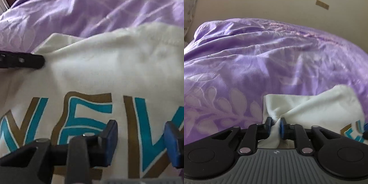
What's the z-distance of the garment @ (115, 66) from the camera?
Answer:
211 millimetres
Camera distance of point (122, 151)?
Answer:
160 millimetres
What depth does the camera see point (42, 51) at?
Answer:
289 millimetres
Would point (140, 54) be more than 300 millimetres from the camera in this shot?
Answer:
no
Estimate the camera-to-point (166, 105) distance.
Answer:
166 millimetres
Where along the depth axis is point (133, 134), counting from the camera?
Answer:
165 millimetres
